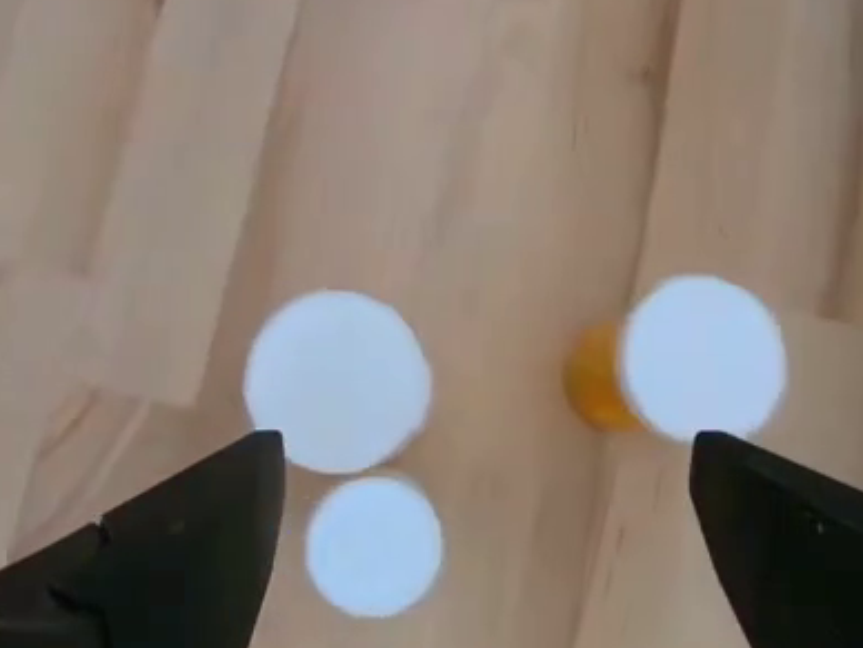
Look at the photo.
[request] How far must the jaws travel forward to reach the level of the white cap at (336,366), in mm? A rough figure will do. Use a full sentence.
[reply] To be level with the white cap at (336,366), the gripper must still advance 72 millimeters.
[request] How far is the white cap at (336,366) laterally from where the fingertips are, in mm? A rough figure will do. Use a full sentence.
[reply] The left/right displacement of the white cap at (336,366) relative to the tool tip is 34 millimeters to the left.
